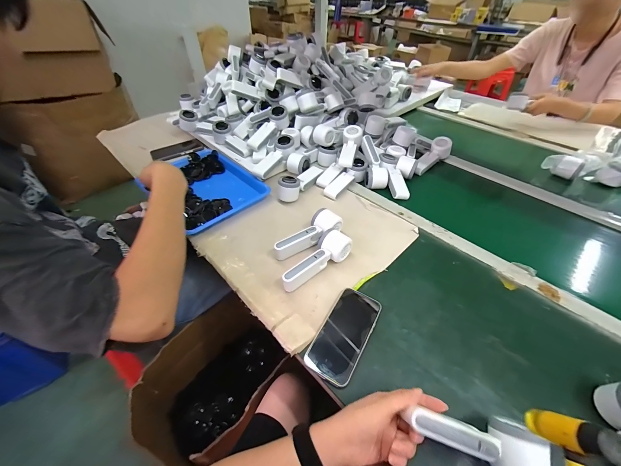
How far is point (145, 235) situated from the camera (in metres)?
0.367

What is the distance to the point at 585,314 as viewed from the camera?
1.590ft

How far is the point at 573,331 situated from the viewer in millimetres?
446

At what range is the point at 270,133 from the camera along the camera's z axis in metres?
0.806

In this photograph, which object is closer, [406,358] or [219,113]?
[406,358]

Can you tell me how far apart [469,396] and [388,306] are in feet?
0.565

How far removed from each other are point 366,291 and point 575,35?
1.466 metres

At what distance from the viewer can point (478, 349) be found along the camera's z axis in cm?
43.6

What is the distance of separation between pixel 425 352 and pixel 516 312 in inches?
7.99

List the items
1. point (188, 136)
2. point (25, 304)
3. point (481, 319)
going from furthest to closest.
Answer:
point (188, 136), point (481, 319), point (25, 304)

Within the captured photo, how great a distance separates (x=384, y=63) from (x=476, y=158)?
0.778 metres

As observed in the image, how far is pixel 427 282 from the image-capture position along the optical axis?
1.756 ft

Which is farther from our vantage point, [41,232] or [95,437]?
[95,437]

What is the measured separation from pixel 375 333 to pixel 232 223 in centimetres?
40.9

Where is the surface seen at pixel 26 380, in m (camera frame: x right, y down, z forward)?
(-1.031, 0.535, 0.957)

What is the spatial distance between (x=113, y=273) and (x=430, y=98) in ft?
4.585

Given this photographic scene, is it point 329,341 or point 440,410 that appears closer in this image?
point 440,410

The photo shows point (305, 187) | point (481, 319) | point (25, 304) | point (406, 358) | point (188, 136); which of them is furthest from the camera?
point (188, 136)

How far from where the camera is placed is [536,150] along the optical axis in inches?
38.89

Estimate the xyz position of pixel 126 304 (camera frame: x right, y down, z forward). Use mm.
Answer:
(-240, 93, 344)

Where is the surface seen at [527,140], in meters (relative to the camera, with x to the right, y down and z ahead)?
(0.811, -0.346, 0.983)

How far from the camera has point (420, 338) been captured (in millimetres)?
451

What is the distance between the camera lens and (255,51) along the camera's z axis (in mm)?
1054
